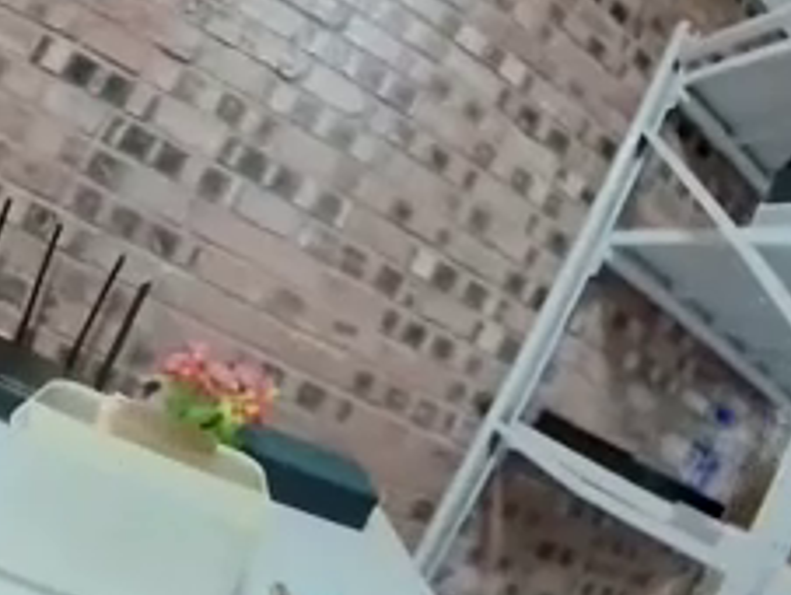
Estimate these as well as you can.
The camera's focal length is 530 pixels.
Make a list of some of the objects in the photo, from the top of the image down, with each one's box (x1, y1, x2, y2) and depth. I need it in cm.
1. green potted plant: [98, 343, 276, 466], 59.8 cm
2. dark green box: [238, 427, 378, 528], 76.4 cm

